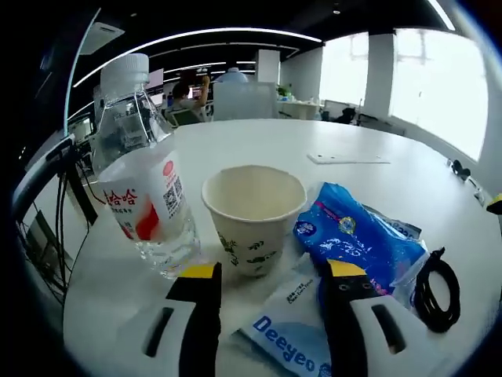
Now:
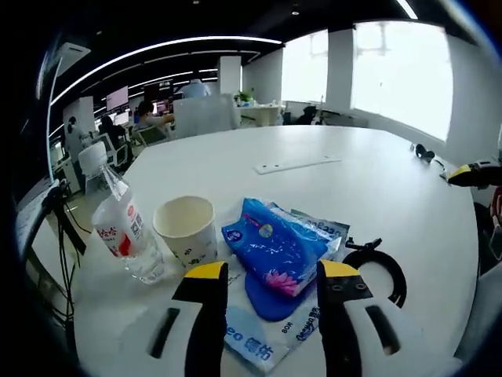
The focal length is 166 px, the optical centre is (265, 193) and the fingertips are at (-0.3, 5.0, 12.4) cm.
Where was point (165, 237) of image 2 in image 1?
[223, 217]
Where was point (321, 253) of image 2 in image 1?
[417, 257]
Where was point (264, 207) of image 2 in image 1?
[348, 196]
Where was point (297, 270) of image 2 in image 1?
[387, 276]
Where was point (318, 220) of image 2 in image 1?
[391, 220]
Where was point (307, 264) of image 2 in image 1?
[397, 269]
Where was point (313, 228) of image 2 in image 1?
[391, 228]
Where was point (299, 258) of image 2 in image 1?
[388, 262]
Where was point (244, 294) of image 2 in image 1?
[316, 308]
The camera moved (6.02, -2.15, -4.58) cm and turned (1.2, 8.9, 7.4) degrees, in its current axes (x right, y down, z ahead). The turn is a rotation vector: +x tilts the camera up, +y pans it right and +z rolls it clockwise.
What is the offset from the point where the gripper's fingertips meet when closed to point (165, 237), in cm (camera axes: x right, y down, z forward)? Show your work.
Same point in image 1: (223, 217)
Lens distortion: too large to triangulate
Estimated depth ≈ 13.2 cm
Right of the camera ≈ -9.4 cm
Down from the camera ≈ 4.2 cm
From the fingertips = (right, down, depth) - fingertips = (-9.4, 4.2, 13.2) - (-0.3, 5.0, 12.4) = (-9.1, -0.8, 0.8) cm
Would the fingertips close on that exact spot? no
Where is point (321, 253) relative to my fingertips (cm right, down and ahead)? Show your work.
Same point in image 1: (417, 257)
Lens distortion: too large to triangulate
Estimated depth ≈ 15.4 cm
Right of the camera ≈ 5.7 cm
Down from the camera ≈ 6.2 cm
From the fingertips = (right, down, depth) - fingertips = (5.7, 6.2, 15.4) - (-0.3, 5.0, 12.4) = (6.0, 1.2, 3.0) cm
Would the fingertips close on that exact spot? no
